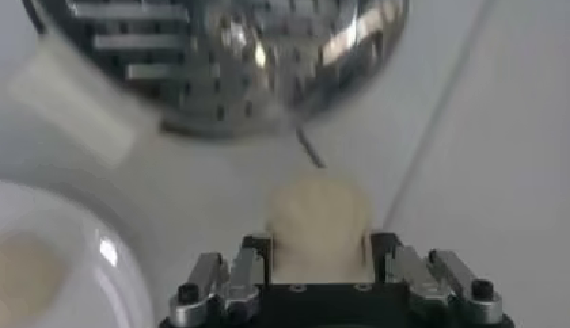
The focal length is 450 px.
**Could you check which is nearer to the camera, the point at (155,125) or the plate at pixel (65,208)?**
The point at (155,125)

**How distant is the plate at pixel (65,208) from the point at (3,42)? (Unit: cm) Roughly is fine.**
Around 17 cm

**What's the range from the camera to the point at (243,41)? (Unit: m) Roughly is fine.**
Around 0.37 m

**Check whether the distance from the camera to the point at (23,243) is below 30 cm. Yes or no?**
No

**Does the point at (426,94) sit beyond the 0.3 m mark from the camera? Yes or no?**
Yes

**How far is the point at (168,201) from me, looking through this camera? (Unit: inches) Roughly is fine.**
Around 19 in

